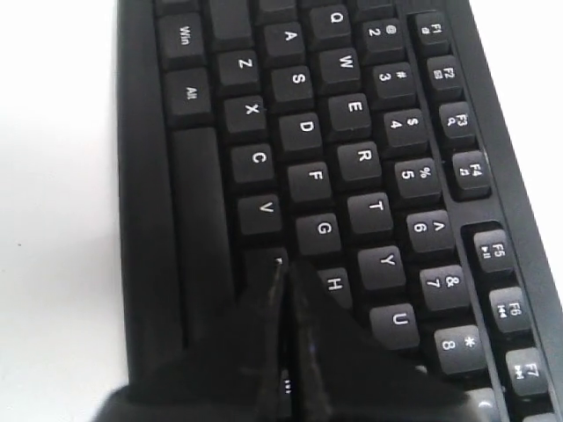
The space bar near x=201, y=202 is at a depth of 15.0 cm.
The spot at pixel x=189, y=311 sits 14.2 cm from the camera.
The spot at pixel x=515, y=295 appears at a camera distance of 14.1 cm.
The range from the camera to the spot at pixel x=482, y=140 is 15.8 cm.
